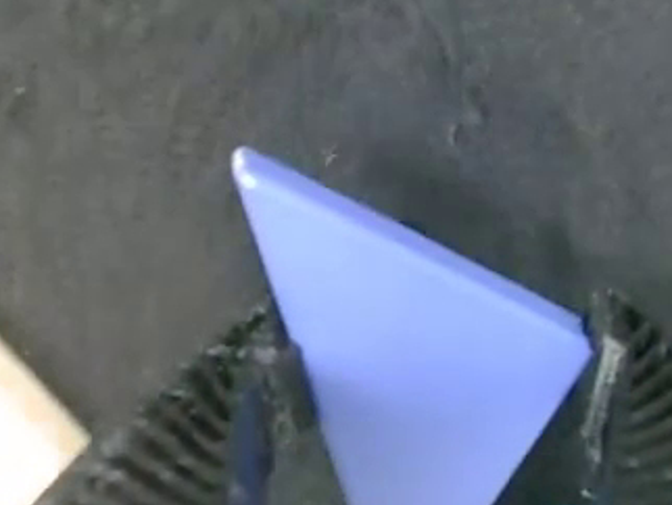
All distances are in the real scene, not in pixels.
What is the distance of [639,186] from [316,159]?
1.86 inches

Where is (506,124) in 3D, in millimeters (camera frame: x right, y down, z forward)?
(24, -18, 131)

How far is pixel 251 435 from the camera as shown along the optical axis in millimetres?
108

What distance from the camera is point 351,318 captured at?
120 mm

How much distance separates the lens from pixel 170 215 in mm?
136

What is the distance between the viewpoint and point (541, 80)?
0.422ft

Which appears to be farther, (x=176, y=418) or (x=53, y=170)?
(x=53, y=170)

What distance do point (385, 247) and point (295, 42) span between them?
1.26 inches

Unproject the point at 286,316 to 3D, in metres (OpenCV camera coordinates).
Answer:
(-0.006, 0.008, 0.122)

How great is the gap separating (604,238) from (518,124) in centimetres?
2.2

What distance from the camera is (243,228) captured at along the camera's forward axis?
0.137 metres

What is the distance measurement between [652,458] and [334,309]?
1.66 inches

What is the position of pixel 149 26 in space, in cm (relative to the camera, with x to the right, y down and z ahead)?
(-2.4, -3.0, 12.6)

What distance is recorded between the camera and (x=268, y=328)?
12.5cm

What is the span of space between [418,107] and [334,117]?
0.012 metres

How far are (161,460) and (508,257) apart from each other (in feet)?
0.200

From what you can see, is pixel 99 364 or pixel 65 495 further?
pixel 99 364

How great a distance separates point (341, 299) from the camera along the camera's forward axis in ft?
0.391

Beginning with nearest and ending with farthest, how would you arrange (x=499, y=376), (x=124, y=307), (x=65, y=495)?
(x=65, y=495), (x=499, y=376), (x=124, y=307)

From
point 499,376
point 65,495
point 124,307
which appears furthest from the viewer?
point 124,307

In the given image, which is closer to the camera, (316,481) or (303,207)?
(303,207)

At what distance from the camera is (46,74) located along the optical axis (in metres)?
0.128

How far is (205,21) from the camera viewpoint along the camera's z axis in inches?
4.94
